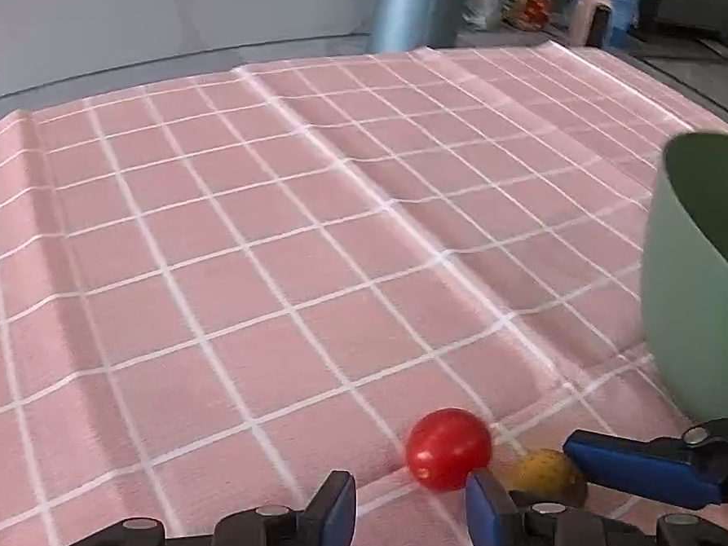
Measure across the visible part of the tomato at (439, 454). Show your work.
Actual size: about 2.9 cm
Edges: (412, 479), (481, 419)
Apparent size = sqrt((481 - 412)^2 + (479 - 419)^2) = 91 px
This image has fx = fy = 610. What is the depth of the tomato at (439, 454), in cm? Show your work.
Distance = focal length * actual size / apparent size = 610 * 2.9 / 91 = 19.4 cm
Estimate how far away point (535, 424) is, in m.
0.222
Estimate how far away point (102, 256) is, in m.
0.247
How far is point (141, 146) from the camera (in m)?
0.316
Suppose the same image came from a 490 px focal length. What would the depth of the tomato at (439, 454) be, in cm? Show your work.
Distance = focal length * actual size / apparent size = 490 * 2.9 / 91 = 15.6 cm
